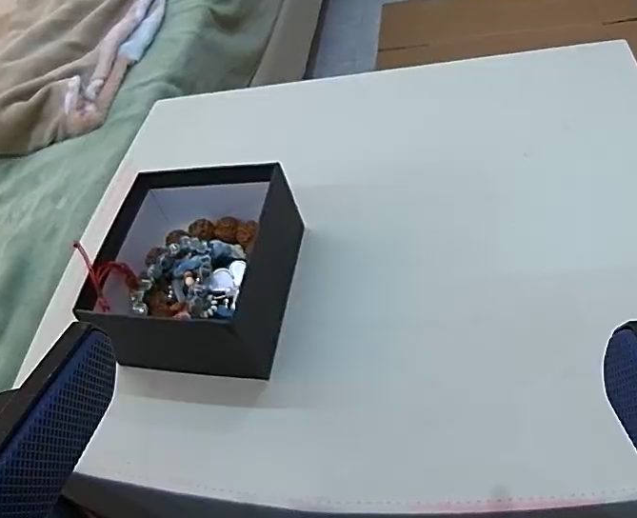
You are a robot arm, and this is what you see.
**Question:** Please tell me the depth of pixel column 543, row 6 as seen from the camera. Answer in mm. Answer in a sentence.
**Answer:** The z-distance from the camera to pixel column 543, row 6 is 1278 millimetres.

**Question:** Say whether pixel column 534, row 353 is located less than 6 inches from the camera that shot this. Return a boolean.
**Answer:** False

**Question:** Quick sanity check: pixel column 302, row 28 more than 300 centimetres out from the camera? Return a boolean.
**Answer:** False

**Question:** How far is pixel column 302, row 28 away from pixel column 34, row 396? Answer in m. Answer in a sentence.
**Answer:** The estimated distance from pixel column 34, row 396 to pixel column 302, row 28 is 1.173 metres.

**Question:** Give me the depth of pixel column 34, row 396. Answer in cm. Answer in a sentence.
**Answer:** The z-distance from the camera to pixel column 34, row 396 is 8.6 centimetres.

